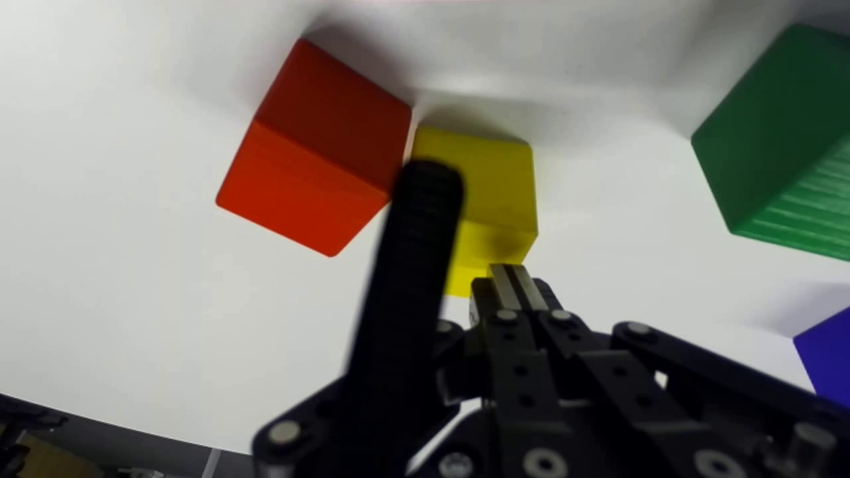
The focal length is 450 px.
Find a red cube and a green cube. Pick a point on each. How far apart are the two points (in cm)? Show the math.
Red cube: at (305, 145), depth ≈ 14.4 cm
Green cube: at (776, 133), depth ≈ 14.0 cm
Gap across the image ≈ 14.6 cm
Depth gap = 14.4 - 14.0 = 0.4 cm
Straight-line distance = sqrt(gap across the image^2 + depth gap^2) = sqrt(14.6^2 + 0.4^2) = 14.6 cm
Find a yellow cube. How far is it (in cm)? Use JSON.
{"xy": [502, 179], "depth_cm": 17.8}
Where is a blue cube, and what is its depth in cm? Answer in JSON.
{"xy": [829, 358], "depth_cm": 26.0}
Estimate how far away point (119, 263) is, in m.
0.311
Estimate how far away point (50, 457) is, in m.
4.633
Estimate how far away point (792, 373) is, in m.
0.325
